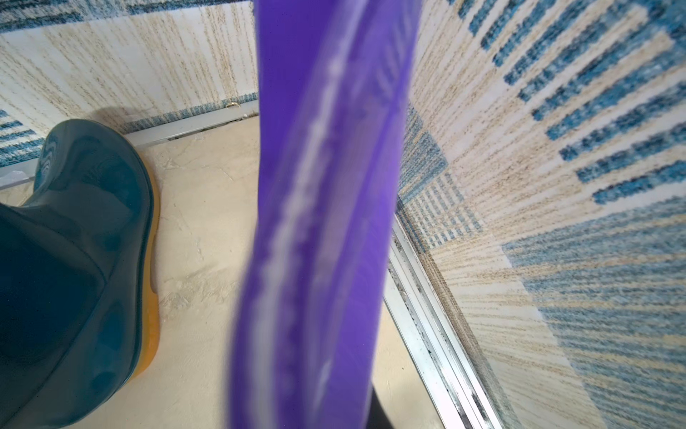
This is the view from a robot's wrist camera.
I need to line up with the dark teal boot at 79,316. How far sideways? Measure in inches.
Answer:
About 7.0 inches to the left, I think.
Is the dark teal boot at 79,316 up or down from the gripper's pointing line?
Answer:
Move down.
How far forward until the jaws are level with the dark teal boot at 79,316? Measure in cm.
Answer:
5.4 centimetres ahead.
